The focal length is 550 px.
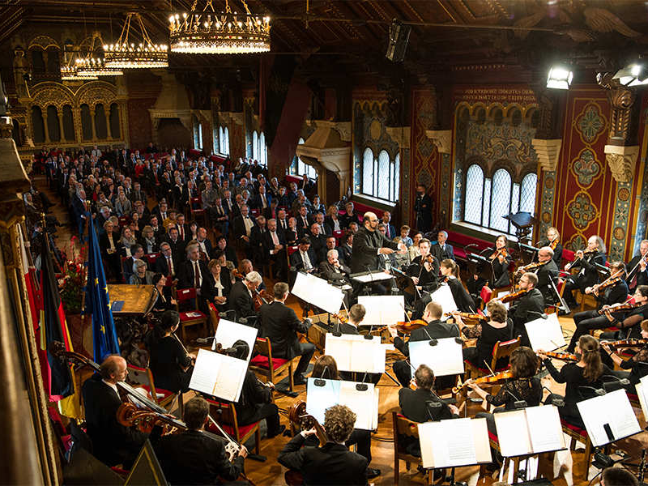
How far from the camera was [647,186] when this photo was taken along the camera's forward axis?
7534 mm

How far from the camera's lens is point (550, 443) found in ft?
13.0

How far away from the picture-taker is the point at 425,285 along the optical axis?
7.72m

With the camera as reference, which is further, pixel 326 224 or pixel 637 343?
pixel 326 224

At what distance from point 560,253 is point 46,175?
735 inches

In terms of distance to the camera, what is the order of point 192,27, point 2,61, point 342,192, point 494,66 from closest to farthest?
point 192,27 → point 494,66 → point 342,192 → point 2,61

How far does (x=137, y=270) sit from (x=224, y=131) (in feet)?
51.2

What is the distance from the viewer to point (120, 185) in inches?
578

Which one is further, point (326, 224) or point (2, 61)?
point (2, 61)

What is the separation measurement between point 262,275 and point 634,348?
6060 millimetres

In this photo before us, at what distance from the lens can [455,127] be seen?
10589 mm

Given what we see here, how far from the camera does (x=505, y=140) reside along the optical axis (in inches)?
384

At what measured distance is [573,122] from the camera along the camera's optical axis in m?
8.33

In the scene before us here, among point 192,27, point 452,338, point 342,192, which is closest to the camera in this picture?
point 452,338

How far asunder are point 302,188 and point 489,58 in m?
7.45

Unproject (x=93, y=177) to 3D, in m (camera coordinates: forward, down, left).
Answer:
(13.80, -1.64, 5.80)

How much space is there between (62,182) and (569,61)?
1394 cm

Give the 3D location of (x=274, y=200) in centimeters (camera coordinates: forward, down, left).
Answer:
(1195, -92, 108)

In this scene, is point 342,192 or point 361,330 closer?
point 361,330

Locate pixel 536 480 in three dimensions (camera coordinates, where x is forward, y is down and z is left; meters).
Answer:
(3.79, 1.61, -1.43)

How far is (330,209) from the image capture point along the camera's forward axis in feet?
34.9

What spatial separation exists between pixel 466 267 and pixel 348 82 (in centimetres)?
549

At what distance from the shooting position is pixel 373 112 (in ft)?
41.8
